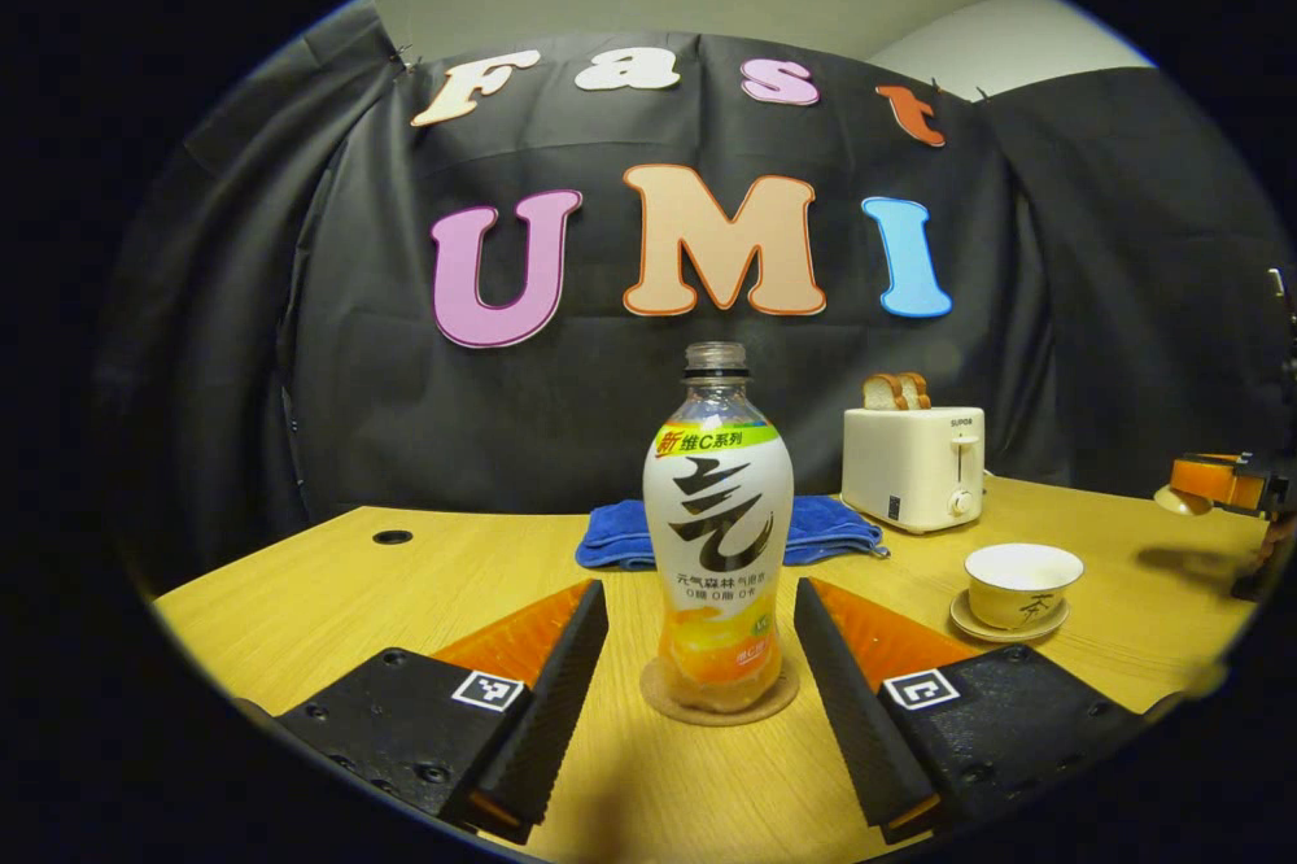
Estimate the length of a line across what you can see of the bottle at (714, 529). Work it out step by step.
Physical size ~ 5.3 cm
Edge pixels: (647, 529), (789, 529)
Size in the image = 789 - 647 = 142 px
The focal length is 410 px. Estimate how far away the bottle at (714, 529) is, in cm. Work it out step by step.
Distance from the camera = focal length * physical size / size in the image = 410 * 5.3 / 142 = 15.3 cm
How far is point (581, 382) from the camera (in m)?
0.69
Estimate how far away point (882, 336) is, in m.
0.78
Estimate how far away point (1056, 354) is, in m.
0.84
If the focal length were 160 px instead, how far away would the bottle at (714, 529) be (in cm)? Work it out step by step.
Distance from the camera = focal length * physical size / size in the image = 160 * 5.3 / 142 = 6.0 cm
